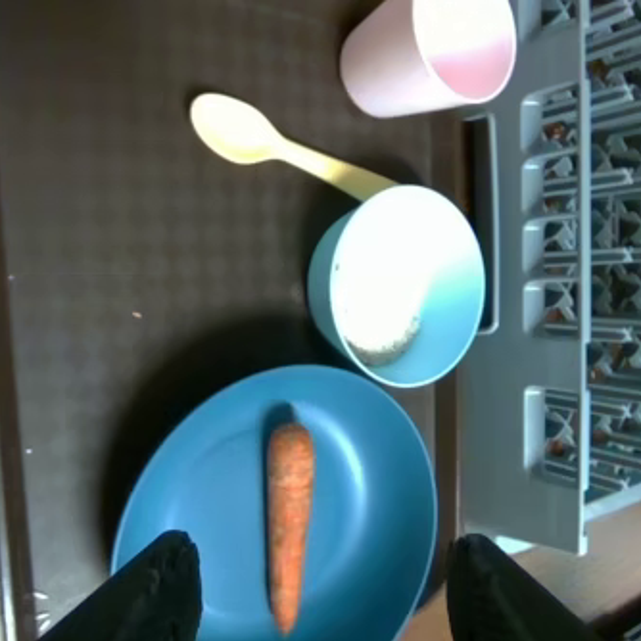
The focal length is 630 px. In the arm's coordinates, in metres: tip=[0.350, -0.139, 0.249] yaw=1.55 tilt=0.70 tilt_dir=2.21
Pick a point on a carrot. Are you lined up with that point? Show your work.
Carrot: pixel (288, 461)
Going straight down, the gripper lands at: (35, 390)
Gap right in the image ≈ 0.131 m
Gap up in the image ≈ -0.045 m
Image right, in the arm's axes = (cos(yaw), sin(yaw)) = (cos(1.55), sin(1.55)) = (0.021, 1.000)
Image up, in the arm's axes = (-sin(yaw), cos(yaw)) = (-1.000, 0.021)
Move = gap right · image right + gap up · image up = 0.131 · (0.021, 1.000) + (-0.045) · (-1.000, 0.021) = (0.048, 0.130) m
New position = tip + move = (0.350, -0.139) + (0.048, 0.130) = (0.398, -0.009) m
Distance to move = √(0.048² + 0.130²) = 0.139 m
Lined up (within 0.02 m)? 0.139 ≥ 0.02, so no
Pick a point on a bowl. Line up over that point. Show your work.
Bowl: pixel (396, 267)
Going straight down, the gripper lands at: (35, 390)
Gap right in the image ≈ 0.218 m
Gap up in the image ≈ 0.071 m
Image right, in the arm's axes = (cos(yaw), sin(yaw)) = (cos(1.55), sin(1.55)) = (0.021, 1.000)
Image up, in the arm's axes = (-sin(yaw), cos(yaw)) = (-1.000, 0.021)
Move = gap right · image right + gap up · image up = 0.218 · (0.021, 1.000) + 0.071 · (-1.000, 0.021) = (-0.066, 0.219) m
New position = tip + move = (0.350, -0.139) + (-0.066, 0.219) = (0.284, 0.080) m
Distance to move = √((-0.066)² + 0.219²) = 0.229 m
Lined up before the move (within 0.02 m)? 0.229 ≥ 0.02, so no
